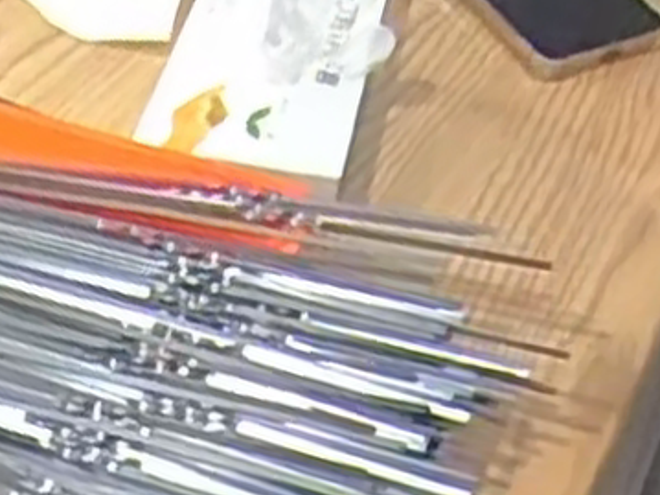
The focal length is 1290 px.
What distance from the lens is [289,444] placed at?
0.428 meters

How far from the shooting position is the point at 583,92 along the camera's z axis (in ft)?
2.106

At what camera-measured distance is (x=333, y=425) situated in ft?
1.413

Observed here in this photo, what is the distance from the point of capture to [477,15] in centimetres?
65.6

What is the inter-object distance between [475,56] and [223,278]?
0.226 meters

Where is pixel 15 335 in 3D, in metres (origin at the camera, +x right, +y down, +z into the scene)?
(-0.113, 0.032, 0.455)

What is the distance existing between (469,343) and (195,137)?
0.161 metres

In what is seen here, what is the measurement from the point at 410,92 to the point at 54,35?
17.3 centimetres

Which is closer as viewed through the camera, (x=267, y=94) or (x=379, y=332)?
(x=379, y=332)

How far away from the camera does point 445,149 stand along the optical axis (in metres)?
0.605

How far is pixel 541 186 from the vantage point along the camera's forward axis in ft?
1.980

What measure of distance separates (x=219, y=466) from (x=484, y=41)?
0.303 meters

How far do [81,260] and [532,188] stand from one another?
222 millimetres

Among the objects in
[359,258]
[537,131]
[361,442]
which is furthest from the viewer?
[537,131]

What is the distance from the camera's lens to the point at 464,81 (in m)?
0.630

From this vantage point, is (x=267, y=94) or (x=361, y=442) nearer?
(x=361, y=442)

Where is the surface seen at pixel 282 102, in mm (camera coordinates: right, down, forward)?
(-21, -63, 564)

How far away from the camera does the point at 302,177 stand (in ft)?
1.783

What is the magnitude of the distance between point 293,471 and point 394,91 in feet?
0.847

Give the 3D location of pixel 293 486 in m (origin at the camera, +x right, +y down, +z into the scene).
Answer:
(-0.012, 0.077, 0.417)

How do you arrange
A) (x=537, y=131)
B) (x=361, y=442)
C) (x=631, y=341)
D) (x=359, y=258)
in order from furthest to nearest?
1. (x=537, y=131)
2. (x=631, y=341)
3. (x=359, y=258)
4. (x=361, y=442)

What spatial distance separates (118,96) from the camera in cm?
60.7
